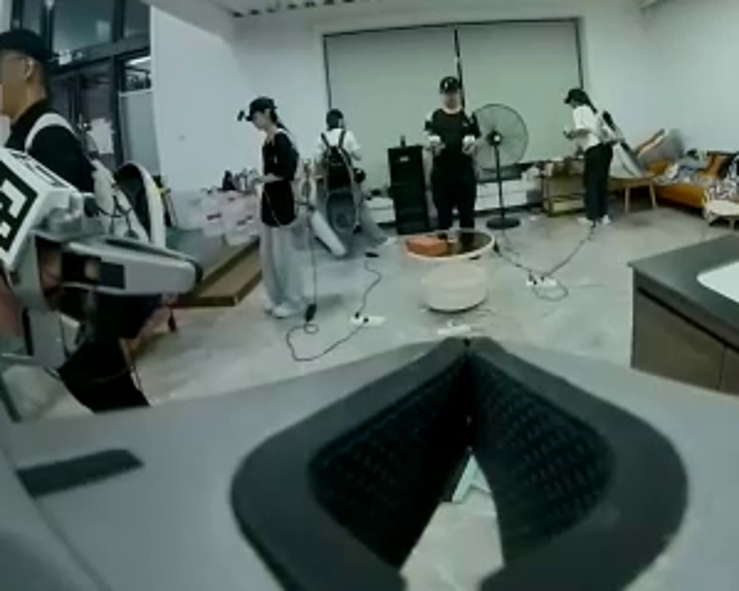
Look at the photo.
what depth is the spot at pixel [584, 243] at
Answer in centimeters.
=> Roughly 317.0 centimeters
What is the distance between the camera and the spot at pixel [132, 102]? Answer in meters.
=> Roughly 4.939 meters
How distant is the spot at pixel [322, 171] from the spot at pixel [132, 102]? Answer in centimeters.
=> Roughly 371.1 centimeters
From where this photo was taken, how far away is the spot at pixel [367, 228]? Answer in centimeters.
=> Roughly 424.9 centimeters
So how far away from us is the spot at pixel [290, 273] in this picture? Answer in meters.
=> Roughly 2.896 meters
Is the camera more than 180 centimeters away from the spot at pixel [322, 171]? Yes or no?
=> Yes
